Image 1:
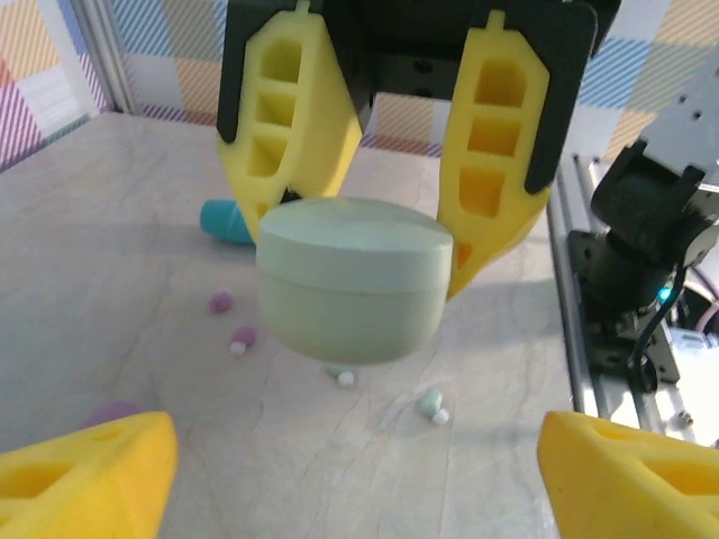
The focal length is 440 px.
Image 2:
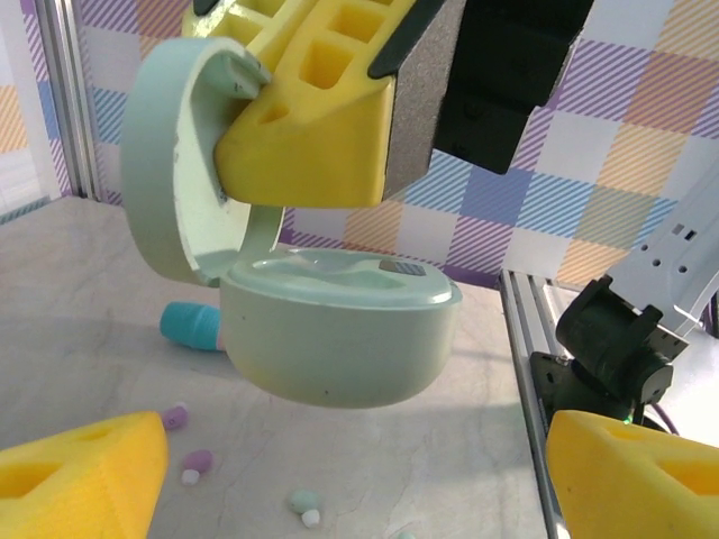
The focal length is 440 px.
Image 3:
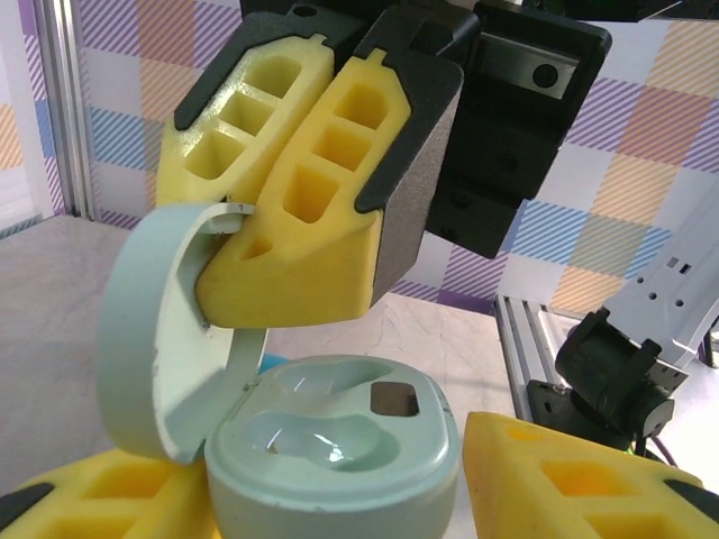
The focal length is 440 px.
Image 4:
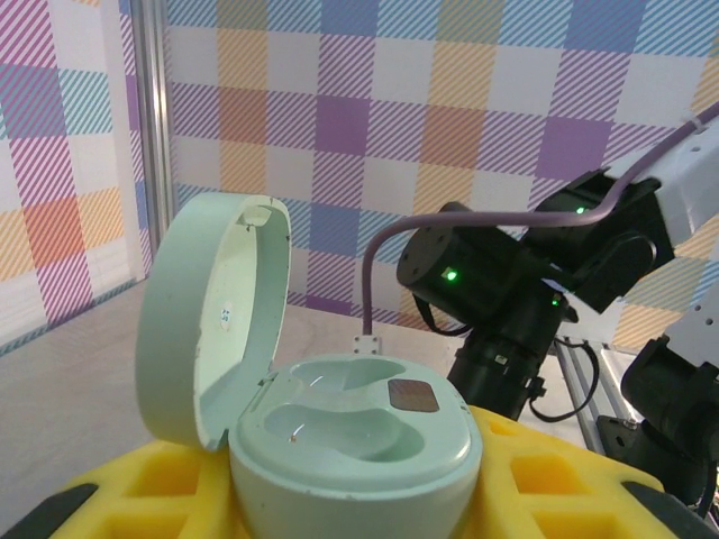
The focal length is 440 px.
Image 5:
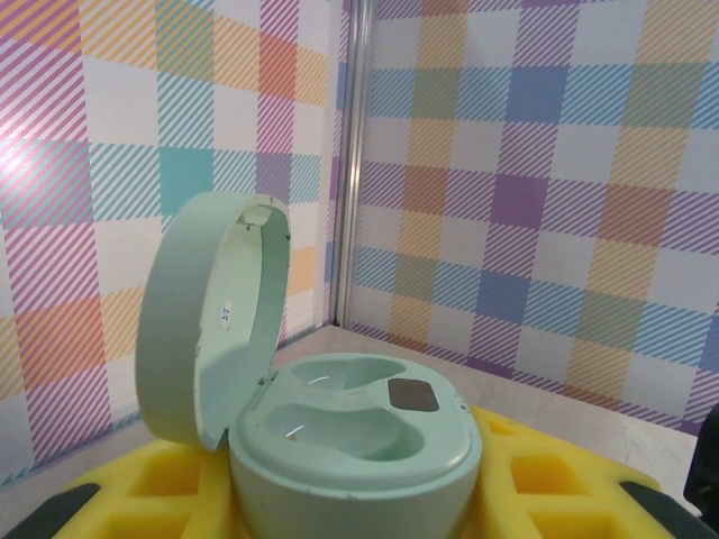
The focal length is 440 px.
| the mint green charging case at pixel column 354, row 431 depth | 7.0cm |
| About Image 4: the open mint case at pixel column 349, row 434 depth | 6.9cm |
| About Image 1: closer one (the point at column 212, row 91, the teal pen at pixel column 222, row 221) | The teal pen at pixel column 222, row 221 |
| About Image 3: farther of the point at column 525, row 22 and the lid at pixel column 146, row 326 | The point at column 525, row 22 |
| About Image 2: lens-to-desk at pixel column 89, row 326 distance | 46.1cm |
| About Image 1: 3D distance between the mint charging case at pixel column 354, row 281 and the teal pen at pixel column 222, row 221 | 41.2cm |
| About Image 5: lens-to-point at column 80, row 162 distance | 47.7cm |
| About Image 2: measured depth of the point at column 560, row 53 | 12.0cm |
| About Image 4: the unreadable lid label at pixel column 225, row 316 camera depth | 8.6cm |
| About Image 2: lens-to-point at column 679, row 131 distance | 58.1cm |
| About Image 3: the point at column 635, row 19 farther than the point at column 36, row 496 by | 11.3cm |
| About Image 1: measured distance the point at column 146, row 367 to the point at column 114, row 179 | 32.8cm |
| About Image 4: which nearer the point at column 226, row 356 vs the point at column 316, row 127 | The point at column 226, row 356 |
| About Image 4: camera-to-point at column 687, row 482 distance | 39.1cm |
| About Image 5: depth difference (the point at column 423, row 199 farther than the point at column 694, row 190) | 22.1cm |
